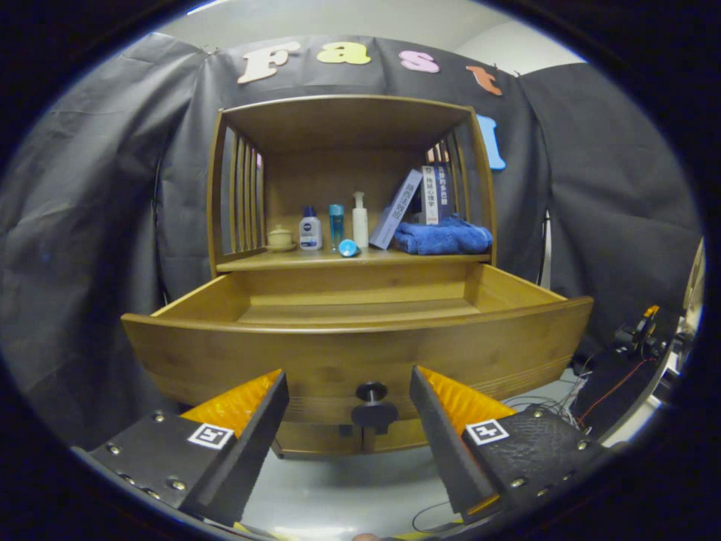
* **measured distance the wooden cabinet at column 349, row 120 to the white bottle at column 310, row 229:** 35 cm
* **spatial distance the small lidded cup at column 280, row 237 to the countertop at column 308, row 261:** 27 cm
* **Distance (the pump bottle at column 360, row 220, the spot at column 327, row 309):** 33 cm
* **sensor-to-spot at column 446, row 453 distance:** 6 cm
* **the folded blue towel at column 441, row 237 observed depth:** 43 cm
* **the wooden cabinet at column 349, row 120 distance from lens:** 49 cm
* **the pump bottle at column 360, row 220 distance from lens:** 70 cm
